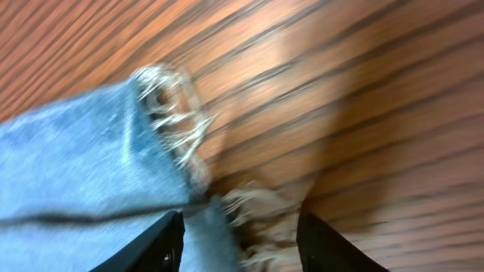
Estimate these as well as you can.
In gripper-forward terms, how far away is the denim located at (x=88, y=167) from the tips? No need to be exact.
Around 3 centimetres forward.
Could you tell me how far to the left or right the denim located at (x=88, y=167) is from the fingers? No need to be exact.
8 centimetres to the left to line up with the denim located at (x=88, y=167).
